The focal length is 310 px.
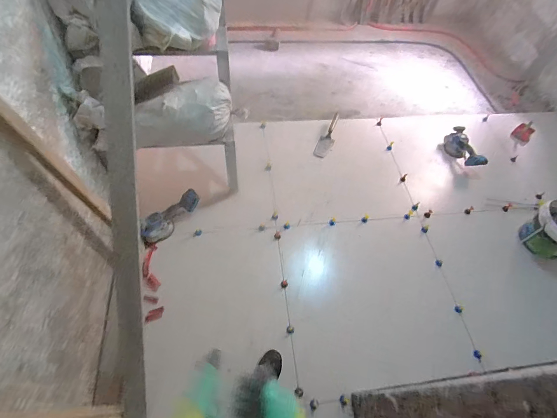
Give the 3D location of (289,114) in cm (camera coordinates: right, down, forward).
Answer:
(6.9, -59.8, 195.4)

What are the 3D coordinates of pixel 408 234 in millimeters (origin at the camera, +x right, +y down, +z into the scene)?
(651, 129, 1541)

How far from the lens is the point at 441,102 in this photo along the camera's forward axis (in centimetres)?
212.0

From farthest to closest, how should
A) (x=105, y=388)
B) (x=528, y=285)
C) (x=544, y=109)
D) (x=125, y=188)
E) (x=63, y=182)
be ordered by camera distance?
(x=544, y=109) > (x=528, y=285) > (x=105, y=388) > (x=63, y=182) > (x=125, y=188)

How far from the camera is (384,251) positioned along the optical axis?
1520mm

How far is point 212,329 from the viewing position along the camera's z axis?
135.3cm

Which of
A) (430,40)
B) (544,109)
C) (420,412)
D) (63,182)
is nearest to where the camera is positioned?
(420,412)

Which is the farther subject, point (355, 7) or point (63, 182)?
point (355, 7)

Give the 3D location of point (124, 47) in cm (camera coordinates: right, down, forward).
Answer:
(-40.9, -42.7, 81.5)

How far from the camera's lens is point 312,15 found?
2.406m

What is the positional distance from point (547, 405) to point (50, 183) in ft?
4.136

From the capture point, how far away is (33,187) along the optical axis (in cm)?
88.7

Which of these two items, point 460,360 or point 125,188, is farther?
point 460,360

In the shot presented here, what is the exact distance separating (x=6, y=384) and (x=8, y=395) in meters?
0.028

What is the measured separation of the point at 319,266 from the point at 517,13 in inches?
85.87

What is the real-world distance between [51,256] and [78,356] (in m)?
0.366

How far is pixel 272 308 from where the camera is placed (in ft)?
4.479

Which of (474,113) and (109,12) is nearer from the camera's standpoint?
(109,12)

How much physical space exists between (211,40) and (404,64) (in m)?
1.652

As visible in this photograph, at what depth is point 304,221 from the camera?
61.38 inches

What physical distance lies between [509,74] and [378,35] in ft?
3.169

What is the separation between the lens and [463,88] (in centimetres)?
207.2

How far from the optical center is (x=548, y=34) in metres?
1.905
